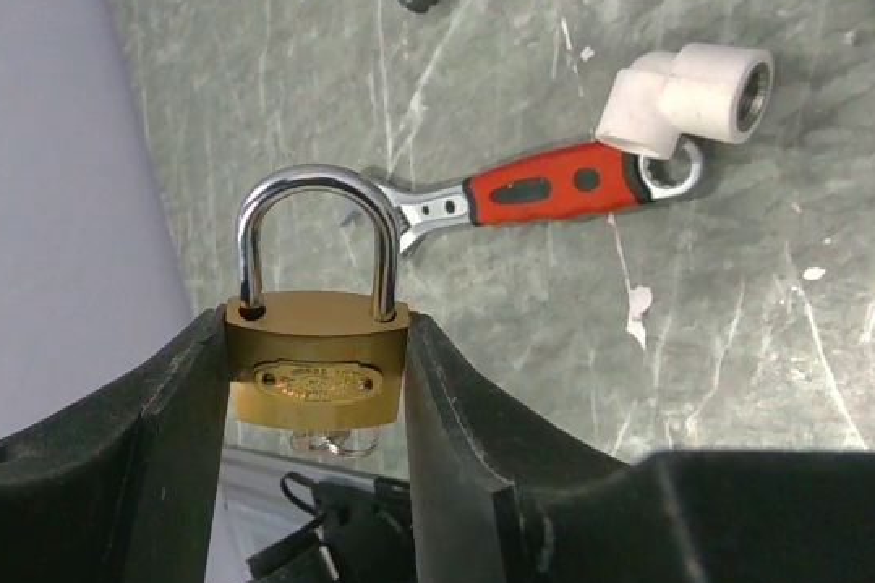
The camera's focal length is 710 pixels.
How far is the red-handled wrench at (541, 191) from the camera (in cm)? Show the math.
Actual span ~ 3.4 cm
Edges: (535, 154), (546, 218)
Span in pixels = sqrt((546 - 535)**2 + (218 - 154)**2) = 65 px
Distance from the camera = focal length * actual span / span in pixels = 710 * 3.4 / 65 = 37.1 cm
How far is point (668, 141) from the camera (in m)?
0.296
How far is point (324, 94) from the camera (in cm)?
50.8
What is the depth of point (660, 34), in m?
0.320
